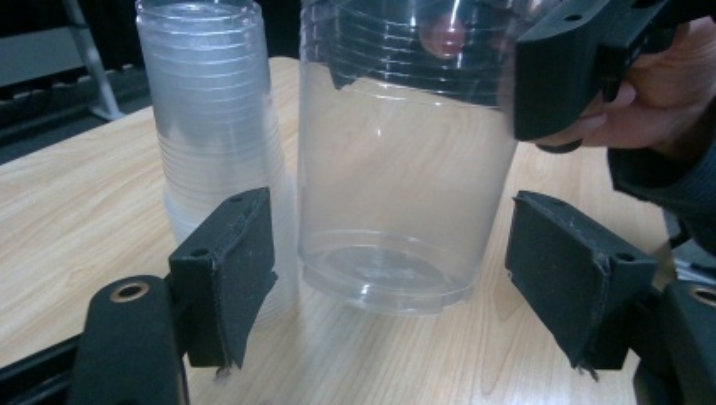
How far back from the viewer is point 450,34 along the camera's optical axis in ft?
0.250

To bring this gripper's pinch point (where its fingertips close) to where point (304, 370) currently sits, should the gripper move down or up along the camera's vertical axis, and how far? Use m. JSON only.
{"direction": "down", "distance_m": 0.094}

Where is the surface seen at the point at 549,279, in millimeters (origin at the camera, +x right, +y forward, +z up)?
(45, 86, -18)

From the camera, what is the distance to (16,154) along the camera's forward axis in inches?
53.70

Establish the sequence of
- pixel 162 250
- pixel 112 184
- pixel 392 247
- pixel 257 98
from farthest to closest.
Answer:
pixel 112 184 → pixel 162 250 → pixel 257 98 → pixel 392 247

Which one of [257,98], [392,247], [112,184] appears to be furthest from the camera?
[112,184]

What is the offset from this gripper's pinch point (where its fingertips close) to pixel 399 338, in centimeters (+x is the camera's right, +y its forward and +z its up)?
(1.8, 12.9, -8.2)

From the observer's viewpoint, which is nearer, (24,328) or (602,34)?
(602,34)

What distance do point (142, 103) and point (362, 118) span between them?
203.0 centimetres

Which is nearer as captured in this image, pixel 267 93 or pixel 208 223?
pixel 208 223

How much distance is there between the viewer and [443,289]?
0.099m

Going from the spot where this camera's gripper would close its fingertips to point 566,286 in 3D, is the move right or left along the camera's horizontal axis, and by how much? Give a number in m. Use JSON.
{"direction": "right", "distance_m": 0.036}

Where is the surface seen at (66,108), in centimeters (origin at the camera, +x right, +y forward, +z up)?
(-132.7, 165.6, 42.9)

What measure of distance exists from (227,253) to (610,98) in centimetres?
13.3

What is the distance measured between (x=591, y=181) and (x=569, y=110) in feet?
1.316

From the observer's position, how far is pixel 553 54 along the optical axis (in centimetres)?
6.8

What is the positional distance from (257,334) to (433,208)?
0.617ft

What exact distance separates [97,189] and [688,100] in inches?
17.13

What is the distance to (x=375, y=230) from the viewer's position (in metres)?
0.095

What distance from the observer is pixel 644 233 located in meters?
0.346

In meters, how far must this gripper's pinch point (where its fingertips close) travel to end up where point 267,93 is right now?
0.097

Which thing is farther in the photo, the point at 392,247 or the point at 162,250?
the point at 162,250

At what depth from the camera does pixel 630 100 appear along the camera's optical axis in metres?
0.159

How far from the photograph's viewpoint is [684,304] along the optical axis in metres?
0.061

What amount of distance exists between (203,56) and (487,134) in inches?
4.52

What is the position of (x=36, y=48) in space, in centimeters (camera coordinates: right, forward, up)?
(-117.3, 132.9, 56.5)

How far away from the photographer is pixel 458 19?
75mm
